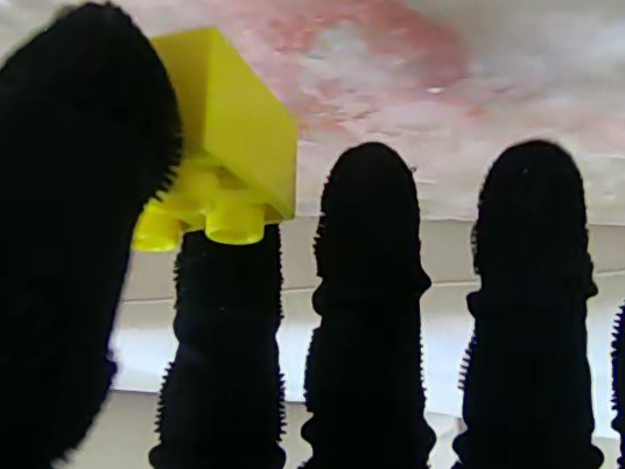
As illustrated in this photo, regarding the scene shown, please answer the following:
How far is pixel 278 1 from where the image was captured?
0.234m

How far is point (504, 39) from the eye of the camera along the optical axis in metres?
0.227

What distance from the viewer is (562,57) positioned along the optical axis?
0.229m

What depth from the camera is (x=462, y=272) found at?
1.284 feet

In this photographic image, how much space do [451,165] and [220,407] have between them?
248 millimetres

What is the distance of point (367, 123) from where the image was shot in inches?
12.42

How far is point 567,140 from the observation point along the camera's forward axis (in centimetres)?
28.8

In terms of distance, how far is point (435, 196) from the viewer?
391mm

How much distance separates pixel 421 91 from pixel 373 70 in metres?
0.024

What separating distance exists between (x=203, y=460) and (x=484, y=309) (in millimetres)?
60

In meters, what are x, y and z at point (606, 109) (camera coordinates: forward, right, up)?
(0.256, 0.119, 0.050)

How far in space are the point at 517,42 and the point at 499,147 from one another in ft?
0.298

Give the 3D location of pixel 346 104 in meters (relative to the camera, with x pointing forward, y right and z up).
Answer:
(0.300, 0.017, 0.060)

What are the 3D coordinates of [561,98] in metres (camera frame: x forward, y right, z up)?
(0.257, 0.101, 0.055)

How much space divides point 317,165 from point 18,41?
0.547 ft

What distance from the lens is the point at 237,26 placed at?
25.6cm

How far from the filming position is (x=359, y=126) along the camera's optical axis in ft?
1.050
